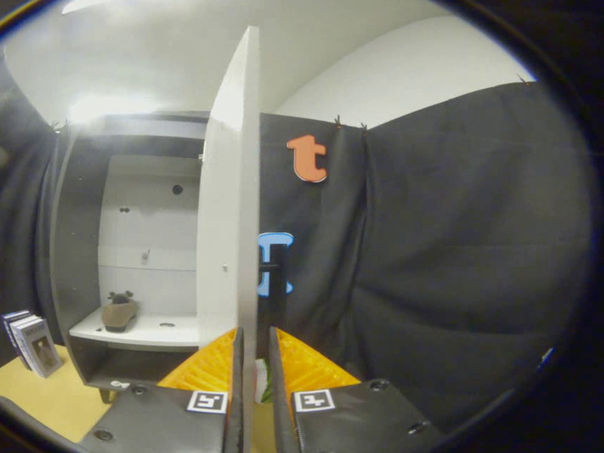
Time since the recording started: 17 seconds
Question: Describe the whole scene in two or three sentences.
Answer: A cabinet with a white interior stands open on the left, with a brown object resting on its shelf. Black cloth hangs behind it, with letter-like shapes attached near the open door. The dark gripper with orange parts reaches in from the bottom of the view.

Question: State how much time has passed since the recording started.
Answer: 17 seconds have passed since the recording started.

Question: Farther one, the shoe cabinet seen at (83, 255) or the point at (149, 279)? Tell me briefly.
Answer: It's the point at (149, 279).

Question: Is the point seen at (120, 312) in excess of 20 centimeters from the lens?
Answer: yes

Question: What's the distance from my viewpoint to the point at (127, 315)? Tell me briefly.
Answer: It's roughly 39.5 centimeters from the lens.

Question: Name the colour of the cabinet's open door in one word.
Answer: White

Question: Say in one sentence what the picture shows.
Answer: A gripper is positioned in front of an open cabinet, with black cloth hanging in the background.

